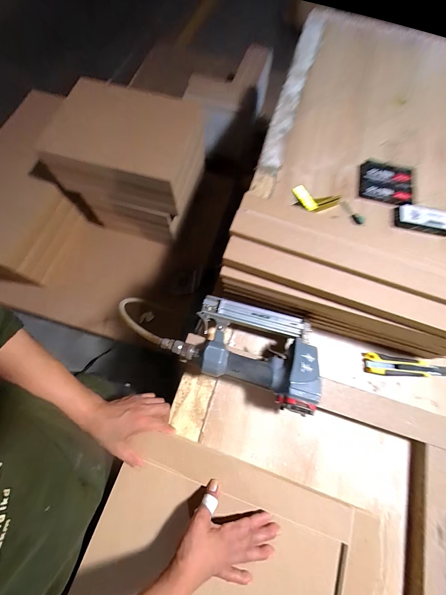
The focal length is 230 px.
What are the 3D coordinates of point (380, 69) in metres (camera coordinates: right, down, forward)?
(0.469, -0.680, 0.700)

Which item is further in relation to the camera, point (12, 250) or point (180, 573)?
point (12, 250)

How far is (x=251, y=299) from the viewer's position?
0.466 m

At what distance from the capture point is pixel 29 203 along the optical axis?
4.037 ft

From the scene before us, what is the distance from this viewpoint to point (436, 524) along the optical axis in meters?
0.372

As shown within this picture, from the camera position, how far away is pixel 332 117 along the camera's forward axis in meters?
0.676

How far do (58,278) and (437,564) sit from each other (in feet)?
6.316

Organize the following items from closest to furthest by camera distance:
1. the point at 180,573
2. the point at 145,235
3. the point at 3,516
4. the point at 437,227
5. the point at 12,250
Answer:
the point at 3,516 → the point at 180,573 → the point at 437,227 → the point at 145,235 → the point at 12,250

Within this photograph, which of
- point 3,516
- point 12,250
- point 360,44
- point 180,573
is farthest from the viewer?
point 12,250

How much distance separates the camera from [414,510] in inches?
15.29

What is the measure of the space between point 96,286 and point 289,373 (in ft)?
5.096

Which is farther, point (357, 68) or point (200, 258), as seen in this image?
point (200, 258)

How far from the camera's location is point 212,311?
1.448ft

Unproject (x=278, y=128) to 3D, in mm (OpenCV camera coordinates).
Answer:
(163, -495, 685)

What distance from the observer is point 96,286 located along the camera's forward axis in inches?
62.44

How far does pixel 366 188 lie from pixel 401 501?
65.0 centimetres

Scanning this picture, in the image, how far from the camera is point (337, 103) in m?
0.693

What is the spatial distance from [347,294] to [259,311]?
0.151 m

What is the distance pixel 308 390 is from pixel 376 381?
8.00 inches

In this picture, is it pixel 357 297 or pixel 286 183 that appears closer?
pixel 357 297

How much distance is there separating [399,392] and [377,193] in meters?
0.466

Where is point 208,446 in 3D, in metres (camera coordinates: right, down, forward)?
(-0.026, 0.266, 0.418)

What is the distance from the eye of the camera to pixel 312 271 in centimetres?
36.5
